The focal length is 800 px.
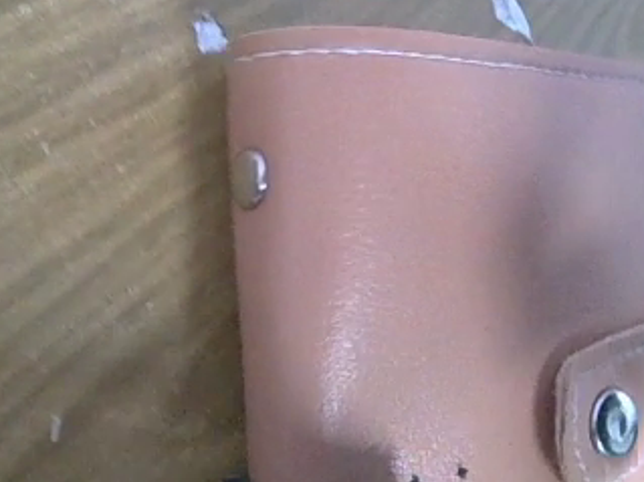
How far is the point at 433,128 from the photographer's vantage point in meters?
0.096

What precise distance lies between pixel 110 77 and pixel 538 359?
65 millimetres

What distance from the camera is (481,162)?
0.100 metres

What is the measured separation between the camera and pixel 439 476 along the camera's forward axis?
0.318 ft

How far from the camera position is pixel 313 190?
0.289ft

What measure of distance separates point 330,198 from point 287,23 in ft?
0.098

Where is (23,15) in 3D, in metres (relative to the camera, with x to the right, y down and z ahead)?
(-0.032, -0.024, 0.084)

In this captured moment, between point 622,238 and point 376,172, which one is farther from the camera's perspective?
point 622,238

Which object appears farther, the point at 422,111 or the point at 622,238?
the point at 622,238

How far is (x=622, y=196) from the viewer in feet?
0.383

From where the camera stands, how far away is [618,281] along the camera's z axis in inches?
4.57

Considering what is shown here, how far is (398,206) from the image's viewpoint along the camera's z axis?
0.305 feet

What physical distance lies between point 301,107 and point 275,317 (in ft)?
0.077

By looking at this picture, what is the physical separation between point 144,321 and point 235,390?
15 millimetres

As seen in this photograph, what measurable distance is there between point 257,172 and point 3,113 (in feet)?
0.091

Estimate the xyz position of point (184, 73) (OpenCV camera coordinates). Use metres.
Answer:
(-0.017, -0.020, 0.096)

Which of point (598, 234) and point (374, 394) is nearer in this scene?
point (374, 394)

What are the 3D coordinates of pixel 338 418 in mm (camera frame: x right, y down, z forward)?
(2, 20, 89)

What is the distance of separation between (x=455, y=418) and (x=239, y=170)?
0.040 metres

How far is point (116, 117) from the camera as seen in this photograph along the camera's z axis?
0.090 metres

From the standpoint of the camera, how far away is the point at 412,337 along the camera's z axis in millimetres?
94
